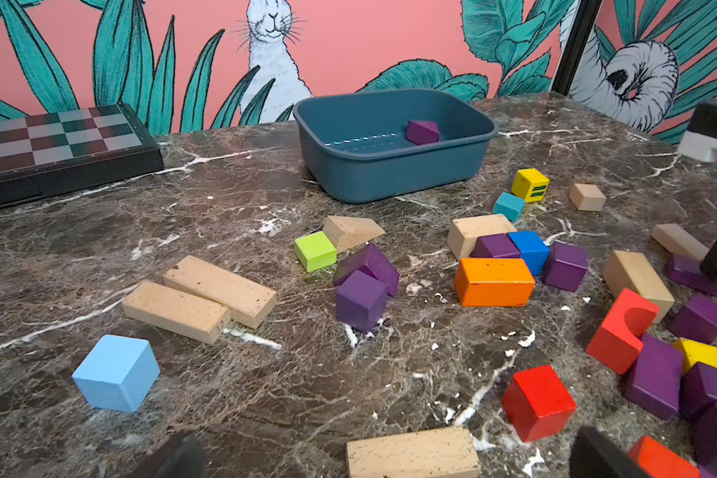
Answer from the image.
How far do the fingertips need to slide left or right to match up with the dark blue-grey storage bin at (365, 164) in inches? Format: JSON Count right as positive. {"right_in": -0.8}
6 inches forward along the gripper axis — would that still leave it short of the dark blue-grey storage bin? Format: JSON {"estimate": true}
